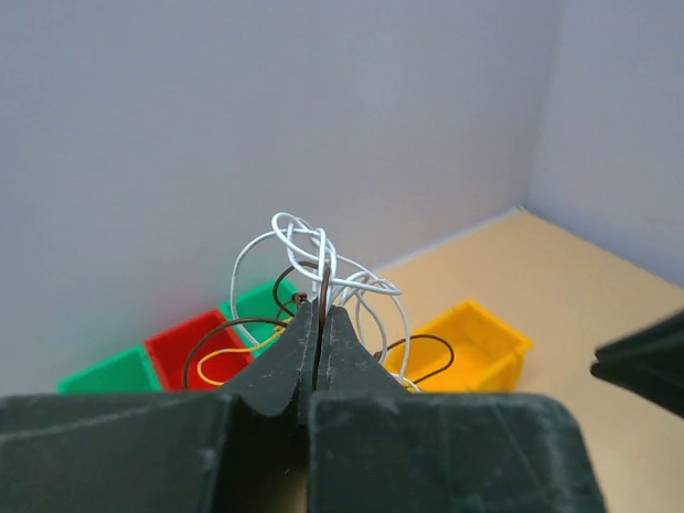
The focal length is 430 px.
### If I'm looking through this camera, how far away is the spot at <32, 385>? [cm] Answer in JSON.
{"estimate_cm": 62}

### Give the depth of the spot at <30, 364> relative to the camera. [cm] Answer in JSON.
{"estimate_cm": 60}

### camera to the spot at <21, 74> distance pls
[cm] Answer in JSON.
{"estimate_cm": 45}

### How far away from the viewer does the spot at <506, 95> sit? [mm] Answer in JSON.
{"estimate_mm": 802}

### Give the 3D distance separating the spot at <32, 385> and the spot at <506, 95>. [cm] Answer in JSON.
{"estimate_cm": 92}

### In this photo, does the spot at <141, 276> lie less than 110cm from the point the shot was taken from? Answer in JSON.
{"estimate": true}

